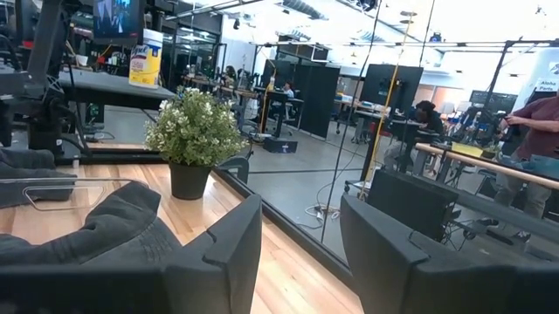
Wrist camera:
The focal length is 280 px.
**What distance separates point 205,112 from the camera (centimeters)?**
about 51.6 cm

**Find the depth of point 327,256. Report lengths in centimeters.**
about 45.0 cm

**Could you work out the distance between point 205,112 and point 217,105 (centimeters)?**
about 3.9 cm

